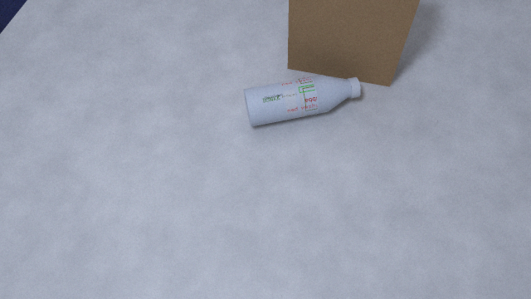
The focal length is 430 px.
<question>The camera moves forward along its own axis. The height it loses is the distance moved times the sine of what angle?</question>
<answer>About 60°</answer>
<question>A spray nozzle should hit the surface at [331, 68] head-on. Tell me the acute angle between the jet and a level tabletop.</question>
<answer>About 0°</answer>
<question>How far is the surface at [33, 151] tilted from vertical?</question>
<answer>About 90°</answer>
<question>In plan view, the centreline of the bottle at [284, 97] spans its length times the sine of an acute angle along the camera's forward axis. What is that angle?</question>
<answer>About 12°</answer>
